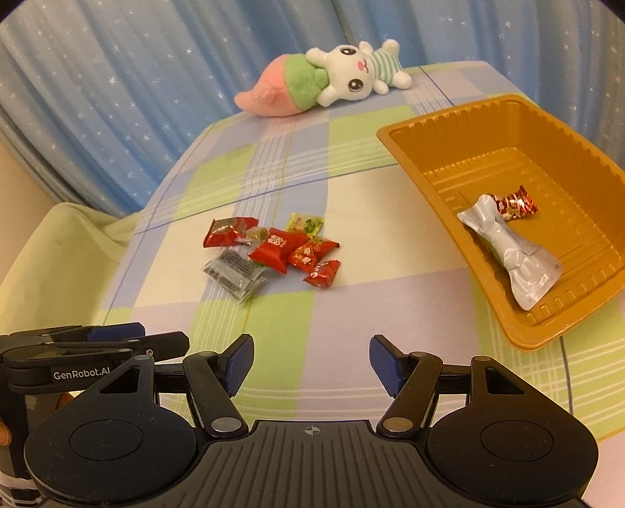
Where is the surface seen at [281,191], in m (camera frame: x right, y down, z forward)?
(-0.041, -0.111, 0.403)

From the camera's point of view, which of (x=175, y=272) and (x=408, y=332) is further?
(x=175, y=272)

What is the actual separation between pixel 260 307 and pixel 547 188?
34.8cm

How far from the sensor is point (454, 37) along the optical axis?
482 mm

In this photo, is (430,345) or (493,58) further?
(493,58)

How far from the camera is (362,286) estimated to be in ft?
0.874

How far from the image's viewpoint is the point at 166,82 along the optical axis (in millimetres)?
683

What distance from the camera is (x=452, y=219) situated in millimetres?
192

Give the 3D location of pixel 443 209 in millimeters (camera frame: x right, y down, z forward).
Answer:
(99, -45, 200)

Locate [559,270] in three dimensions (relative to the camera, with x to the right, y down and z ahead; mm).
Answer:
(197, 0, 170)

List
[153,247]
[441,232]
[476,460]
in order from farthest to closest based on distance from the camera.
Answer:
[153,247] > [441,232] > [476,460]

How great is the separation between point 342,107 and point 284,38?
0.382 meters

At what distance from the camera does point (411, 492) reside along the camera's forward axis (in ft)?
0.121

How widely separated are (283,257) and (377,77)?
1.388ft

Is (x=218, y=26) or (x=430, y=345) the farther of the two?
(x=218, y=26)

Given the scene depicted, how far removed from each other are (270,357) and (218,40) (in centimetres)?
80.4

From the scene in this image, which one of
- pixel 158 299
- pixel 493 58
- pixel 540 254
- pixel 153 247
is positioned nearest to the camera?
pixel 540 254

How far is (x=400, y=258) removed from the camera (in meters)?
0.268

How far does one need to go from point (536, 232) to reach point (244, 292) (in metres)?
0.300

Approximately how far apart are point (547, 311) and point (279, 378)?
0.235m

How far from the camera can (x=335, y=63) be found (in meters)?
0.445

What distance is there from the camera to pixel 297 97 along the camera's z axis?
1.596 feet

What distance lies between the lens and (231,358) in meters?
0.099
